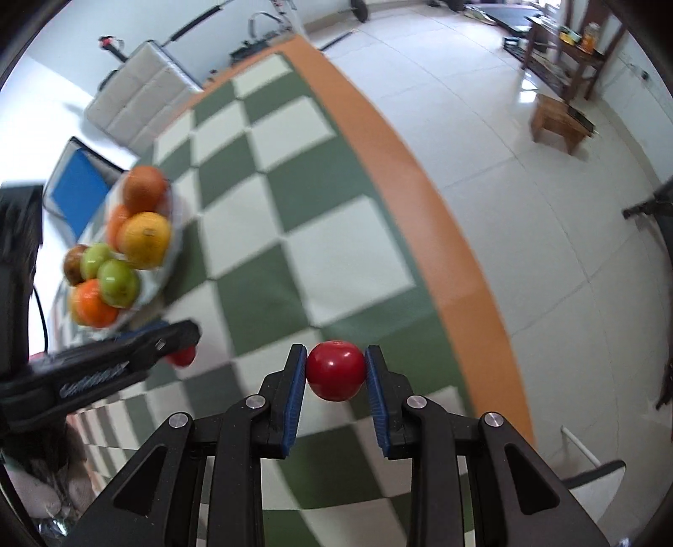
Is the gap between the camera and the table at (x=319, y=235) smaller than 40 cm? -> Yep.
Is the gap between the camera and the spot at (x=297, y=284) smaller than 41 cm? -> Yep.
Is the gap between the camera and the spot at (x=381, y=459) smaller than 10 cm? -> Nope.
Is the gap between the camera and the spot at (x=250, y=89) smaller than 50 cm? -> Yep.
